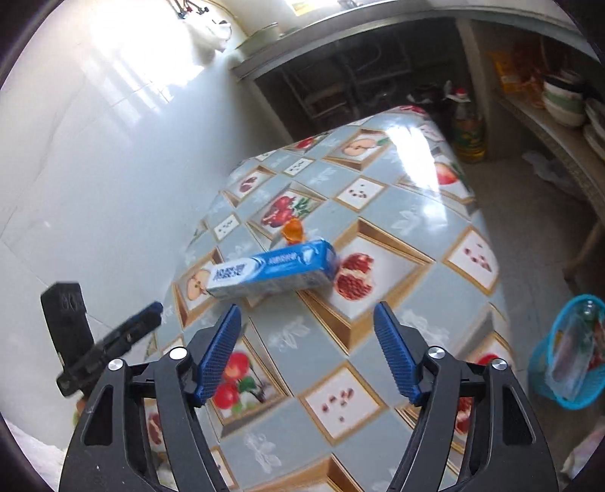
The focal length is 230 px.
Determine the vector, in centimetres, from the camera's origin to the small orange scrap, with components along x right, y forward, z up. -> (-2.4, 33.9, 2.3)
